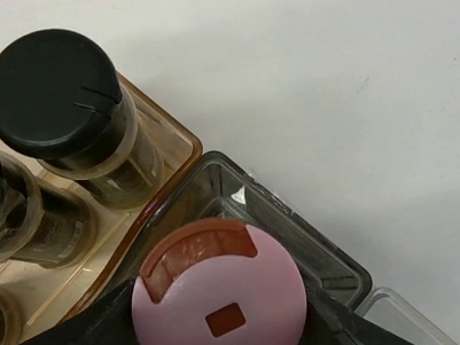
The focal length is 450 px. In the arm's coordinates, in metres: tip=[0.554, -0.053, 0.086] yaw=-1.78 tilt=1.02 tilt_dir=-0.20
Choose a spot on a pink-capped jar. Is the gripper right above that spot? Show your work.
Pink-capped jar: pixel (219, 303)
Going straight down, the gripper lands at: (217, 289)
Offset right in the image ≈ 0.001 m
Offset up in the image ≈ -0.005 m
Image right, in the arm's axes = (cos(yaw), sin(yaw)) = (cos(-1.78), sin(-1.78)) = (-0.208, -0.978)
Image up, in the arm's axes = (-sin(yaw), cos(yaw)) = (0.978, -0.208)
Move = offset right × image right + offset up × image up = 0.001 × (-0.208, -0.978) + (-0.005) × (0.978, -0.208) = (-0.005, 0.000) m
Target = tip + move = (0.554, -0.053) + (-0.005, 0.000) = (0.549, -0.053) m
Distance to move = √((-0.005)² + 0.000²) = 0.005 m
Lined up (within 0.02 m)? 0.005 < 0.02, so yes
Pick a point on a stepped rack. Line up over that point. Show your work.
Stepped rack: pixel (121, 182)
Going straight down, the gripper lands at: (217, 289)
Offset right in the image ≈ -0.040 m
Offset up in the image ≈ 0.044 m
Image right, in the arm's axes = (cos(yaw), sin(yaw)) = (cos(-1.78), sin(-1.78)) = (-0.208, -0.978)
Image up, in the arm's axes = (-sin(yaw), cos(yaw)) = (0.978, -0.208)
Move = offset right × image right + offset up × image up = -0.040 × (-0.208, -0.978) + 0.044 × (0.978, -0.208) = (0.051, 0.030) m
Target = tip + move = (0.554, -0.053) + (0.051, 0.030) = (0.605, -0.023) m
Distance to move = √(0.051² + 0.030²) = 0.059 m
Lined up to begin with (within 0.02 m)? 0.059 ≥ 0.02, so no
